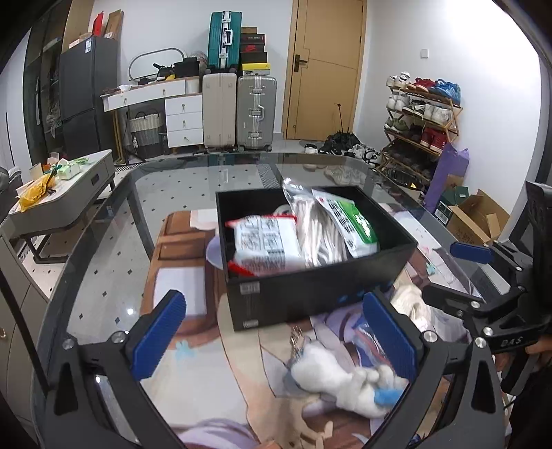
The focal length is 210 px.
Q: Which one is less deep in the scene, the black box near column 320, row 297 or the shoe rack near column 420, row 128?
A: The black box
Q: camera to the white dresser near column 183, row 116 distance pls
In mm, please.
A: 1572 mm
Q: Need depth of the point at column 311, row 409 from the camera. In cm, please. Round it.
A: 12 cm
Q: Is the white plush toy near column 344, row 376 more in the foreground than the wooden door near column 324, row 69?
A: Yes
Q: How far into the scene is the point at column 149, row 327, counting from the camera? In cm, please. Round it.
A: 7 cm
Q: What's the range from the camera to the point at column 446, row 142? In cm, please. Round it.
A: 104 cm
